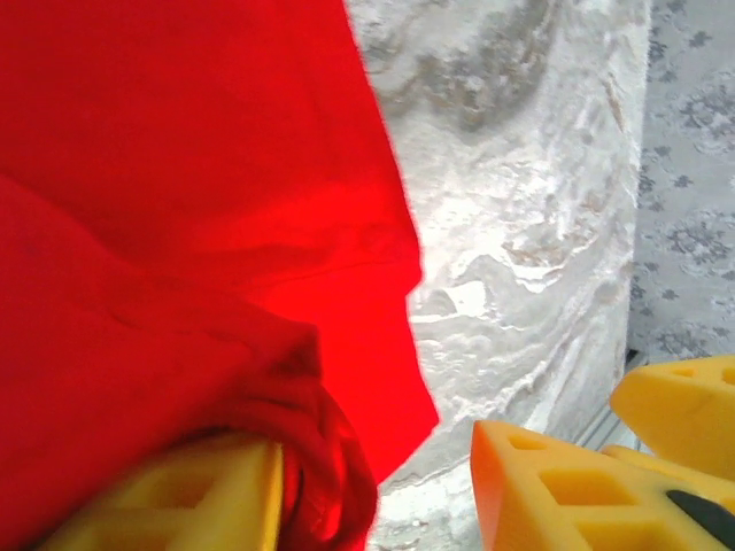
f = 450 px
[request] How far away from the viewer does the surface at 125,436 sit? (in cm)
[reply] It's roughly 7.0cm from the lens.
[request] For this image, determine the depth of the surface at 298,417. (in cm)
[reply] Estimated at 8.1cm.
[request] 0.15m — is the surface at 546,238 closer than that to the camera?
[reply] No
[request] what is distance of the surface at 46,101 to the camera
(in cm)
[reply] 10.0cm from the camera.
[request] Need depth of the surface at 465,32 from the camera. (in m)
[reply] I'd say 0.195m.
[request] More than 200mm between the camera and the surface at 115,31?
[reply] No
